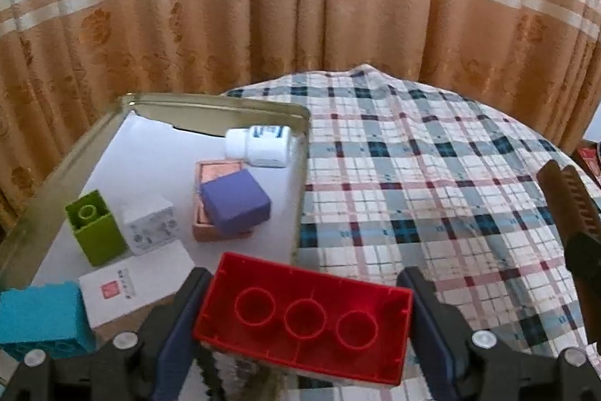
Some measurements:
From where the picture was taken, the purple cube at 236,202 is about 22.2 centimetres away.
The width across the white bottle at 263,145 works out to 3.5 centimetres.
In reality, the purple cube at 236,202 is 4.2 centimetres wide.
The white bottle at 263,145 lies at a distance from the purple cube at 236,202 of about 7.3 centimetres.
